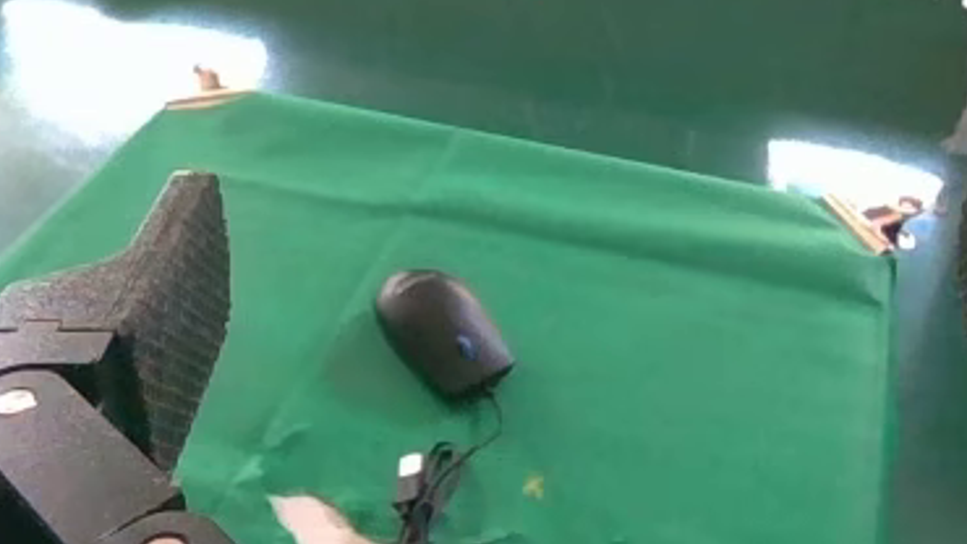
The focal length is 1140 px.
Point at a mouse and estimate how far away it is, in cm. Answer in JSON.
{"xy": [437, 330], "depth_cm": 65.8}
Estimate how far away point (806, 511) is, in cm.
60.0
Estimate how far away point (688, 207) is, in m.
0.80
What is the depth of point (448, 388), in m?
0.65
